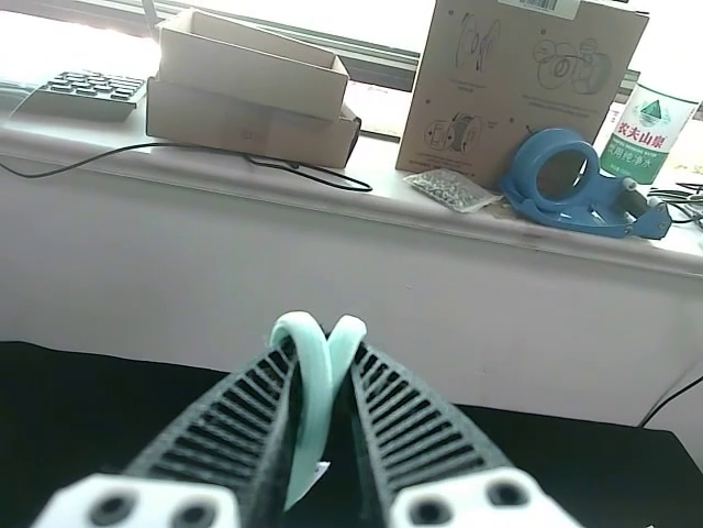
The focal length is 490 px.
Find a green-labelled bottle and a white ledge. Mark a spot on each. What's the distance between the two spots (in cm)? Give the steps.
Green-labelled bottle: at (648, 127), depth ≈ 54.0 cm
White ledge: at (330, 197), depth ≈ 46.0 cm
Gap across the image ≈ 35.1 cm
Depth gap = 54.0 − 46.0 = 8.0 cm
Straight-line distance = √(gap across the image² + depth gap²) = √(35.1² + 8.0²) = 36.0 cm
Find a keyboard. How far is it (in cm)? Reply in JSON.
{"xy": [82, 87], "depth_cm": 47.9}
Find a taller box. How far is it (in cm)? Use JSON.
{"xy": [516, 83], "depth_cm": 48.2}
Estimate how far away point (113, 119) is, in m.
0.477
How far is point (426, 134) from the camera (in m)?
0.512
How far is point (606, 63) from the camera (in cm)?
47.3
